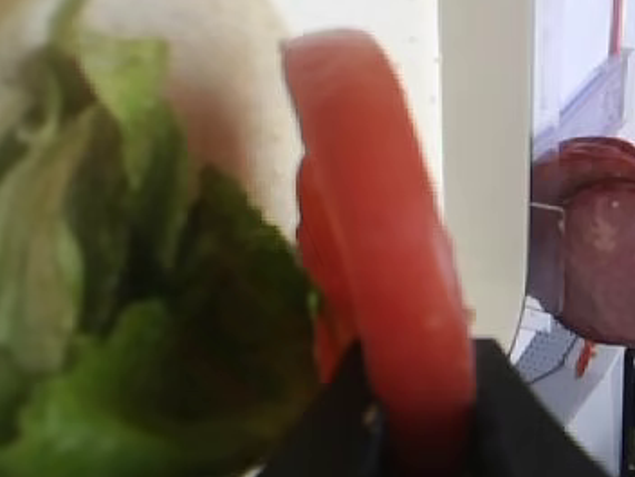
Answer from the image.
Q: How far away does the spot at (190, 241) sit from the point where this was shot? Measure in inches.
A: Its depth is about 5.1in.
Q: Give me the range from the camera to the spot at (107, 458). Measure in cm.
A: It's about 9.9cm away.
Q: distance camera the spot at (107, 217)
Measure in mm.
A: Around 115mm.
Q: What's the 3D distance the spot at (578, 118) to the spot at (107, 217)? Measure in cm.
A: I get 28.1cm.
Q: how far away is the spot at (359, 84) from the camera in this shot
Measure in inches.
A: The spot at (359, 84) sits about 3.9in away.
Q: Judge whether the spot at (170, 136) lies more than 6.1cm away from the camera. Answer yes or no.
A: yes
